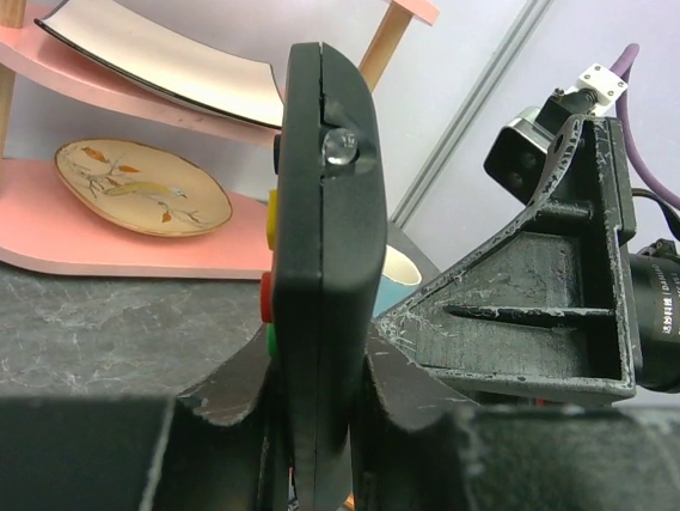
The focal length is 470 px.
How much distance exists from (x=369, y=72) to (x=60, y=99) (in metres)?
0.370

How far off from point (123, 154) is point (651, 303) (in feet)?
1.904

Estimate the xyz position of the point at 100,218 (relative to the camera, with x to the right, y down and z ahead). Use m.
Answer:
(-0.251, -0.039, 0.484)

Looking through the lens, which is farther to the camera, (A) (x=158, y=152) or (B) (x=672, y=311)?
(A) (x=158, y=152)

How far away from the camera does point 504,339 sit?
148mm

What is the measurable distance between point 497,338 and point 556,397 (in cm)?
2.4

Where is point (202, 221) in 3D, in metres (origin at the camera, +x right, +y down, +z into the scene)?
(-0.164, -0.040, 0.554)

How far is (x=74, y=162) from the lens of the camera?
51.7 centimetres

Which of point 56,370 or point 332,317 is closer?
point 332,317

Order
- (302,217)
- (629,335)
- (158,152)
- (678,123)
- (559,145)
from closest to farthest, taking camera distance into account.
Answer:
(302,217), (629,335), (559,145), (158,152), (678,123)

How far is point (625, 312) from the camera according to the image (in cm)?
13.7

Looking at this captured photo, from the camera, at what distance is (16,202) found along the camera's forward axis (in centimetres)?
44.4

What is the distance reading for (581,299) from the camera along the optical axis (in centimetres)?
15.4

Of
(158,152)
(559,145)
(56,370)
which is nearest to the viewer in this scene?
(559,145)

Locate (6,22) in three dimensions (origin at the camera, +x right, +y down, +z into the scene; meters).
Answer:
(-0.251, -0.175, 0.344)

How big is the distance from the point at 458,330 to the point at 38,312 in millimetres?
384

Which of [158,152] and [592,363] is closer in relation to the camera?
[592,363]

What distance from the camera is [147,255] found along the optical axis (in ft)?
1.563

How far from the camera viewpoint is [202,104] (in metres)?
0.371

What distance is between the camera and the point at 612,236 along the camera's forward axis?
0.489 ft

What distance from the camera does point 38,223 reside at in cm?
43.6

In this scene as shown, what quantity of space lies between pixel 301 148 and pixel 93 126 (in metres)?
0.623

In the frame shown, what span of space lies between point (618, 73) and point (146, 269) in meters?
0.423
